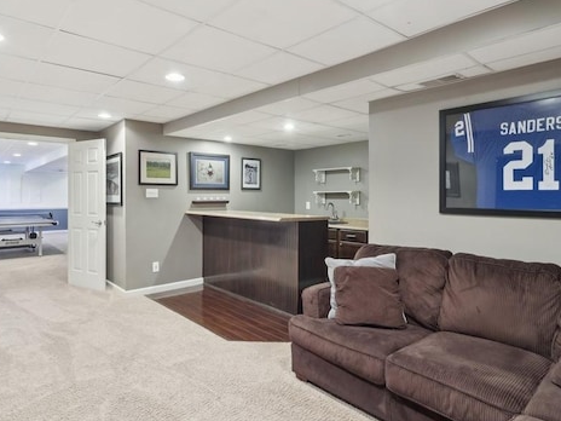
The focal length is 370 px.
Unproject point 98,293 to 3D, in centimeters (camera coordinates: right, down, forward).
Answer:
(-243, 110, 480)

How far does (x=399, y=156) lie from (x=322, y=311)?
1.60 metres

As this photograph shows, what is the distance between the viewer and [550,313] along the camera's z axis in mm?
2157

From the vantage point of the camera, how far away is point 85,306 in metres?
4.23

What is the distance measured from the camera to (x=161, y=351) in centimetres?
311

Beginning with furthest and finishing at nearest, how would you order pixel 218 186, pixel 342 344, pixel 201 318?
pixel 218 186
pixel 201 318
pixel 342 344

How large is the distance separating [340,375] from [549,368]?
3.54 ft

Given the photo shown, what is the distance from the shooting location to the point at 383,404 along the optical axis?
7.22 feet

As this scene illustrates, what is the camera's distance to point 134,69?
284 centimetres

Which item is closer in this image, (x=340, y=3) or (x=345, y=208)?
(x=340, y=3)

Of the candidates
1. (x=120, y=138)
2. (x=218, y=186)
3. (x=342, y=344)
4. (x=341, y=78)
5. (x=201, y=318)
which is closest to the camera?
(x=342, y=344)

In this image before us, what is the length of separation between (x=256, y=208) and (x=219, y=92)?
10.1ft

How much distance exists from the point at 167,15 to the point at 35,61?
1.32 meters

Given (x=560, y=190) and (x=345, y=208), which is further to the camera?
(x=345, y=208)

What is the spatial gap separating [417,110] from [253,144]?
339 cm

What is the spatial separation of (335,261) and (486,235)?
1.16m

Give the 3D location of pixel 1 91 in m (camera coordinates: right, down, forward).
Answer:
(-2.65, -1.13, 3.29)

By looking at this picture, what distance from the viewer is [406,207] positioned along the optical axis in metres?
3.40

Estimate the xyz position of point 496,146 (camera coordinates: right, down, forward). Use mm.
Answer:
(1591, -477, 2863)

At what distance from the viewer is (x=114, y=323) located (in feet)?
12.2

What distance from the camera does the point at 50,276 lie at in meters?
5.78

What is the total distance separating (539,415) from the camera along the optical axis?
1.57 m
